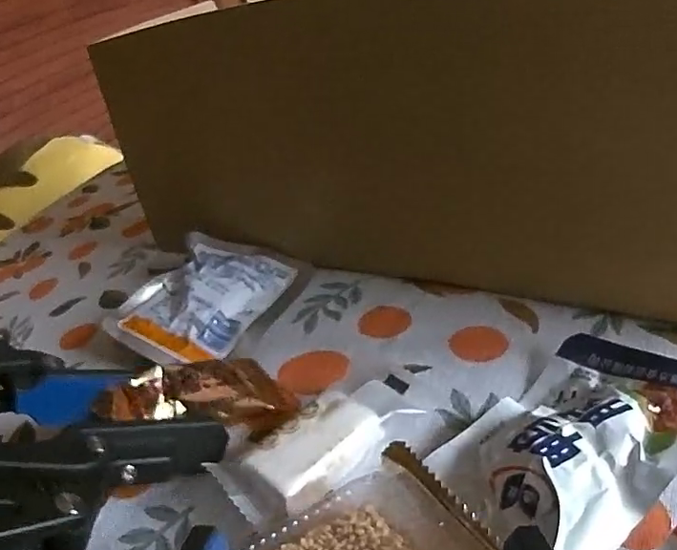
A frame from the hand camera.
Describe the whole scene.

Several packaged items lie on a patterned cloth in front of a large brown cardboard panel. They include printed pouches, a shiny copper-coloured wrapper, a pale wrapped bar and a clear pack of small tan grains. Black gripper parts reach in from the lower left, and a reddish-brown wooden surface shows at the upper left.

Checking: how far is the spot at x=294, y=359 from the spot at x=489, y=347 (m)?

It's about 0.071 m.

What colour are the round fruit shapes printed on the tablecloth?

Orange

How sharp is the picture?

Somewhat soft and blurry

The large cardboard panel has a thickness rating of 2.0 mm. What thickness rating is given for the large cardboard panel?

The large cardboard panel is rated at 2.0 mm thick.

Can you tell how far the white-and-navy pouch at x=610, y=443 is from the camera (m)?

Maybe 0.135 m.

